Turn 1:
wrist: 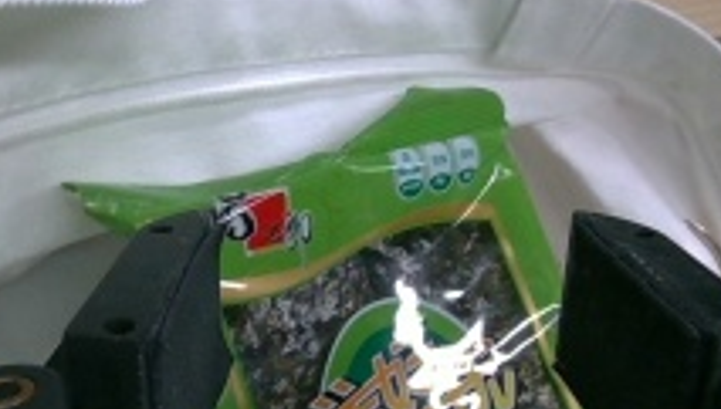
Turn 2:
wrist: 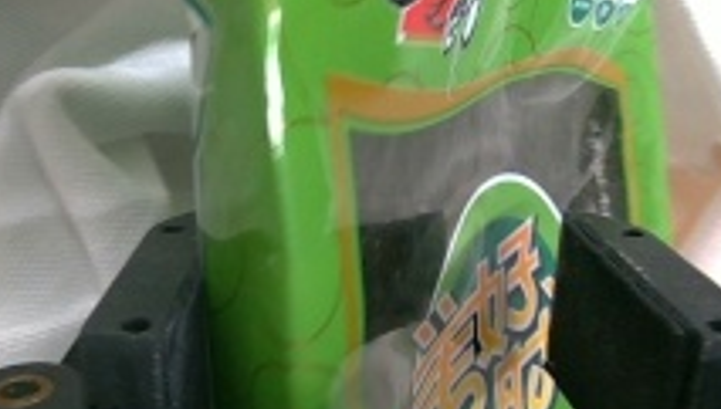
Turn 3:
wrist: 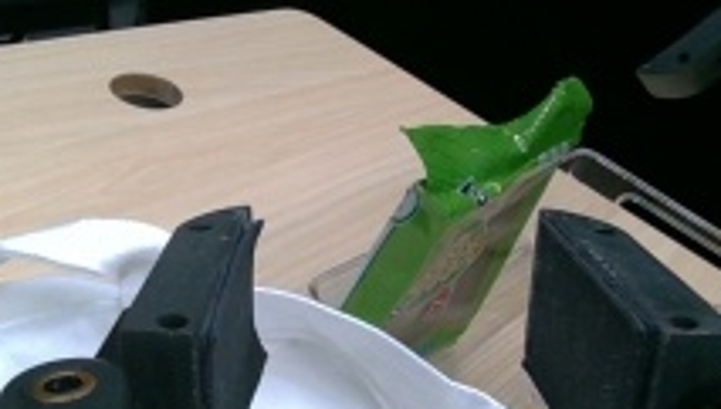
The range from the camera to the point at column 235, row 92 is 547 mm.
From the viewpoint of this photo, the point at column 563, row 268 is 98 mm away.
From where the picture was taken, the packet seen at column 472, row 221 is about 251 mm away.
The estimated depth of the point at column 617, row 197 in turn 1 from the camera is 217 mm.
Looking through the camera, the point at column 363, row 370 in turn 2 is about 79 mm away.
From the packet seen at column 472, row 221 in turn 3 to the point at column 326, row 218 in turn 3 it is 209 mm.
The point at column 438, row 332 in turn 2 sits 89 mm from the camera.
